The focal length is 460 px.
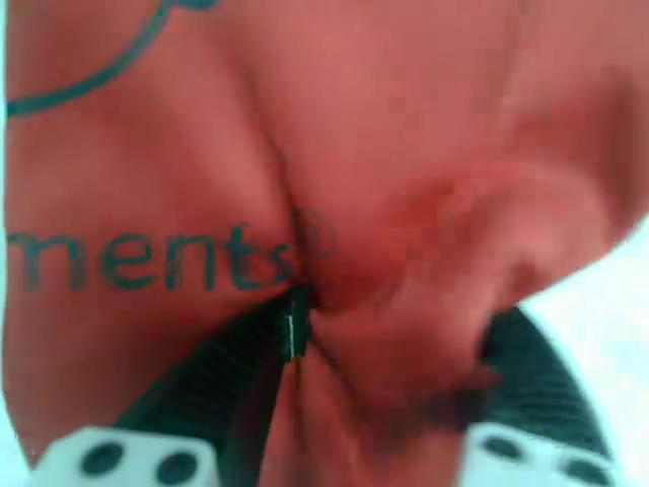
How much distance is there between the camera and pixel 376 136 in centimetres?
12.3

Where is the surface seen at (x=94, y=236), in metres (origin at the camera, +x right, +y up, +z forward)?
(-0.062, 0.002, 0.121)

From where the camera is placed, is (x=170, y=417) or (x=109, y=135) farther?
(x=109, y=135)

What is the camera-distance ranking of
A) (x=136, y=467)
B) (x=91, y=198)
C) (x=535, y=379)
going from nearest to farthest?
1. (x=136, y=467)
2. (x=535, y=379)
3. (x=91, y=198)

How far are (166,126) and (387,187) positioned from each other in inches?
2.38

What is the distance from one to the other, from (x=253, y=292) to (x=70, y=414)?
2.43 inches

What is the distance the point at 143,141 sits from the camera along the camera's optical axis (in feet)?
0.389

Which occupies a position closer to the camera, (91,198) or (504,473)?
(504,473)

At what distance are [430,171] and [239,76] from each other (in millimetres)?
57

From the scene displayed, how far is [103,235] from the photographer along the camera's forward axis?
0.121 m

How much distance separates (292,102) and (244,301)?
57mm

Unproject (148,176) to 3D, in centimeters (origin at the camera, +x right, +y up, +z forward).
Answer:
(-4.8, 1.8, 12.0)

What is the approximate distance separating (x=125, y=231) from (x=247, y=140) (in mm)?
40

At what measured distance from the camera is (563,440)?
0.265 ft

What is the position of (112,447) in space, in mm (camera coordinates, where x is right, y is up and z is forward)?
(-35, -33, 74)

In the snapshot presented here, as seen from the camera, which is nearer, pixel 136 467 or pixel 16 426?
pixel 136 467

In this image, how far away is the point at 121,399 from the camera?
0.131 metres

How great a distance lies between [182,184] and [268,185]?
0.074 feet

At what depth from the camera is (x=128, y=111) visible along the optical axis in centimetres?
11.7

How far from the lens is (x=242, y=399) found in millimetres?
92

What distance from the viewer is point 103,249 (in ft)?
0.400

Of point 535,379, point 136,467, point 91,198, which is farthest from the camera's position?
point 91,198

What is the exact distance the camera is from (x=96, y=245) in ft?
0.398
